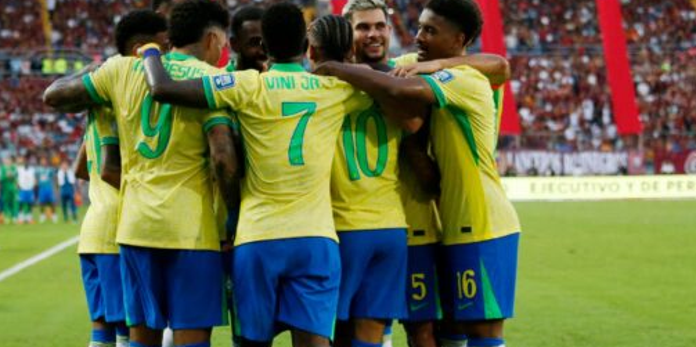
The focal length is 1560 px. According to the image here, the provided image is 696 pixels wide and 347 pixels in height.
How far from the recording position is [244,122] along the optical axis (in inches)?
256

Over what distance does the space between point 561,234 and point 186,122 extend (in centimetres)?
2336

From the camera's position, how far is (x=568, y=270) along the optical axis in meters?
21.0

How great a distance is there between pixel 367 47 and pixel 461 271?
112 cm

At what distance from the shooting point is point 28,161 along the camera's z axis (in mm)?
44943

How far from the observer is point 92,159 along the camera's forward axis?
7.55m

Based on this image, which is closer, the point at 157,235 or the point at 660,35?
the point at 157,235

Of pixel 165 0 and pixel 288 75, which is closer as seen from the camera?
pixel 288 75

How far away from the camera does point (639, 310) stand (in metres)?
15.5

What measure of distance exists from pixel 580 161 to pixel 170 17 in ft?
145

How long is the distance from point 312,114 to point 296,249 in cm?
58

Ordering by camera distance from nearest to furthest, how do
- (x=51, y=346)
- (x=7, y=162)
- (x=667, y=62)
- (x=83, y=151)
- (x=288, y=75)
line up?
1. (x=288, y=75)
2. (x=83, y=151)
3. (x=51, y=346)
4. (x=7, y=162)
5. (x=667, y=62)

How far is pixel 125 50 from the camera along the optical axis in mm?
7327

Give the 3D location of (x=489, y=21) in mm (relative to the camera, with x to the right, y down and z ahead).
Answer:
(3390, -3657, 37581)

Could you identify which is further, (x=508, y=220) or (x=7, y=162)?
(x=7, y=162)

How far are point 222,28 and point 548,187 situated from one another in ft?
138

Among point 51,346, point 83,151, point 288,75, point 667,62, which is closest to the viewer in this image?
point 288,75

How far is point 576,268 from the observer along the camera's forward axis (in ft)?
69.4

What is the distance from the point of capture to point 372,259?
274 inches

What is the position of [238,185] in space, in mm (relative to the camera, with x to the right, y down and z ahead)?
(-460, 52, 6545)

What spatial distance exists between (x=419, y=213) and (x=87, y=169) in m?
1.76

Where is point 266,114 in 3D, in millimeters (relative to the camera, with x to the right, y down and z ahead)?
(-339, -247, 6468)

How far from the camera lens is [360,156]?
273 inches
